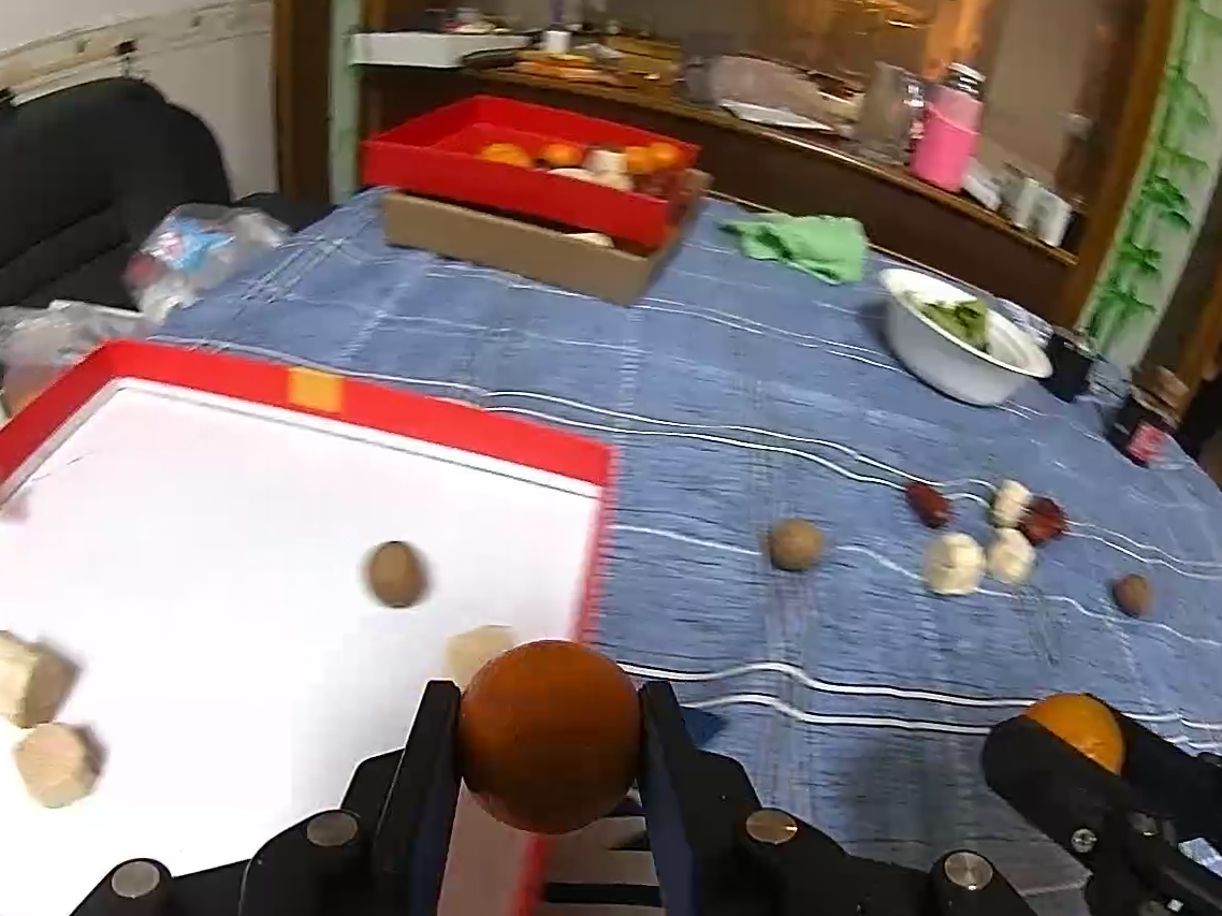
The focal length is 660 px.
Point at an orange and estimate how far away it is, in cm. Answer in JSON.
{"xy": [1081, 721], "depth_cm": 10.9}
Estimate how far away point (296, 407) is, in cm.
29.0
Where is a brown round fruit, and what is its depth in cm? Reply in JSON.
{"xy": [551, 721], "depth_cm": 10.5}
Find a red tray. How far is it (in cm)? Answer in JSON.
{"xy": [425, 154], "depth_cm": 43.0}
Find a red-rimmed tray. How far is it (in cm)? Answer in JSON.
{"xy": [187, 512], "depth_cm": 24.4}
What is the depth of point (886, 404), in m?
0.390
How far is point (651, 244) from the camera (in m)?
0.434
